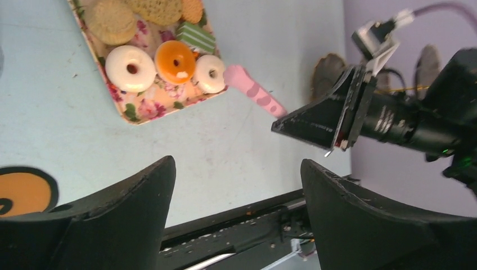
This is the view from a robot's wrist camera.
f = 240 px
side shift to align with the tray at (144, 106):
Left by 151 mm
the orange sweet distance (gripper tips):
298 mm
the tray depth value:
391 mm
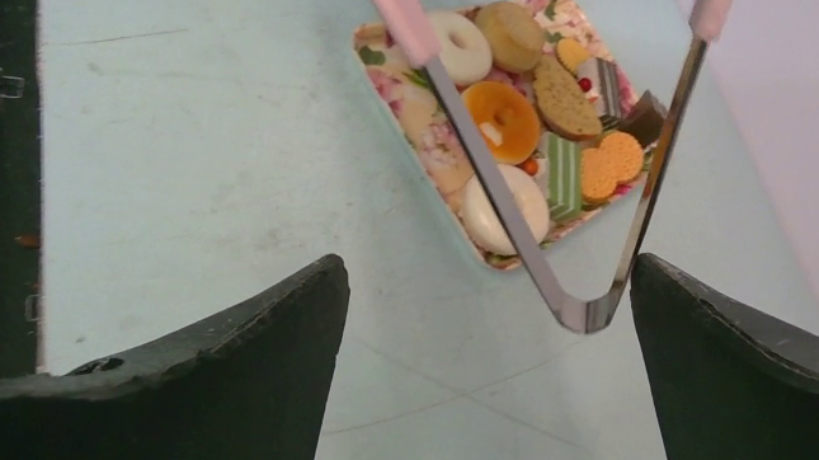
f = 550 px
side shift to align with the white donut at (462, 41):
Left by 20 mm
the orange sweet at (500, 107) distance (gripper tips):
289 mm
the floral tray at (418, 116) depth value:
418 mm
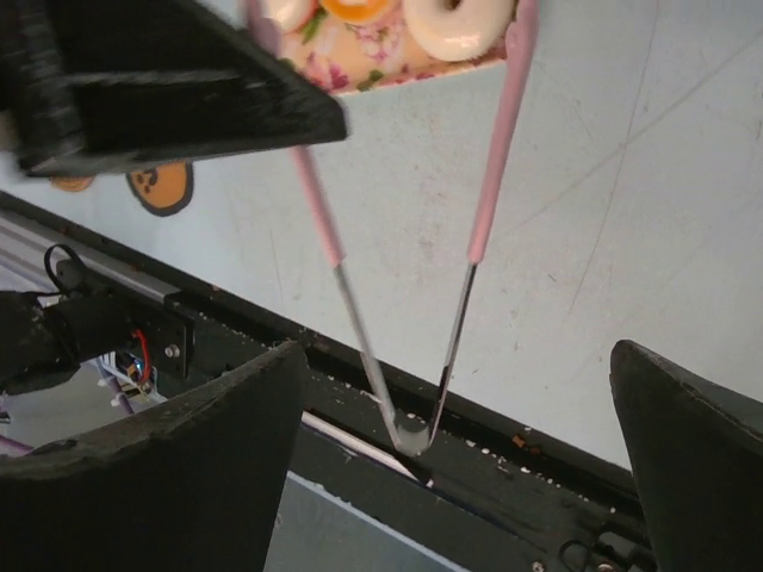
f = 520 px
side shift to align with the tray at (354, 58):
Left by 72 mm
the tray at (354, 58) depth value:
360 mm
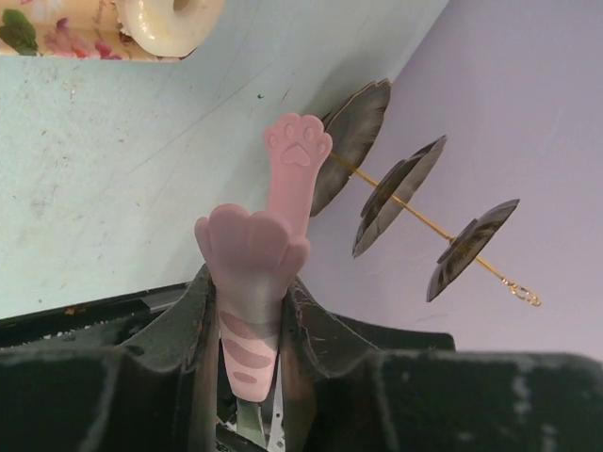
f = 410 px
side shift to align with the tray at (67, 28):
Left by 99 mm
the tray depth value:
212 mm
